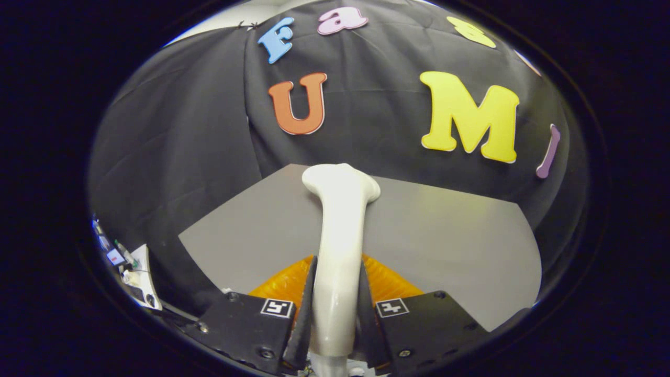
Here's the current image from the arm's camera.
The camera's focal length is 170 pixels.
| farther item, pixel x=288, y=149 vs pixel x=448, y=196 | Pixel x=288, y=149. |
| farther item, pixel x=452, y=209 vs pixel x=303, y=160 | Pixel x=303, y=160. |
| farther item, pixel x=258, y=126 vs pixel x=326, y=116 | Pixel x=258, y=126. |
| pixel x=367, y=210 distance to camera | 24 cm. |
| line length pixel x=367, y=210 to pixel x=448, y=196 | 15 cm. |
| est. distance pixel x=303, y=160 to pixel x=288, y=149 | 9 cm. |
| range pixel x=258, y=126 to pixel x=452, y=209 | 83 cm. |
